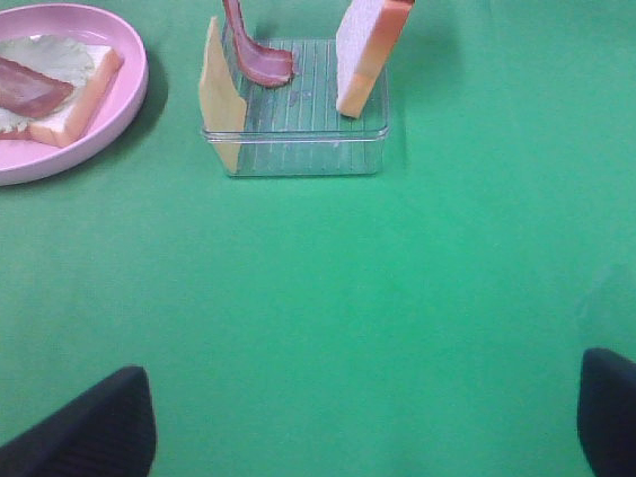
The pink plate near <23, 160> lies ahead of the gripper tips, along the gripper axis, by 33.9cm.
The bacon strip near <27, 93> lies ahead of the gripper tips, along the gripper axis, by 36.7cm.
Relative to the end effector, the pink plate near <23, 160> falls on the left.
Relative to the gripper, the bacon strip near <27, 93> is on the left.
